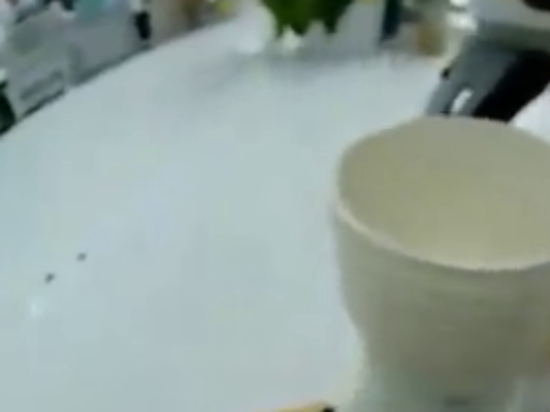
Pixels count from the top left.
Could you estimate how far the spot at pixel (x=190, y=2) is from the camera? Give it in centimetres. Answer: roughly 132.1 centimetres
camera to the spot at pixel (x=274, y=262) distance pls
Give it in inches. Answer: roughly 10.3 inches
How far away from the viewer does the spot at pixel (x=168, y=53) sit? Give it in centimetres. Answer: roughly 97.5 centimetres
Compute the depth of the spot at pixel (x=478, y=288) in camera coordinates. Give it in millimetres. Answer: roughly 74 millimetres
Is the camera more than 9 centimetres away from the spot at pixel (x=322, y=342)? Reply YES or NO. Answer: YES
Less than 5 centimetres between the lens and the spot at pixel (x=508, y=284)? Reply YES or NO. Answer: NO
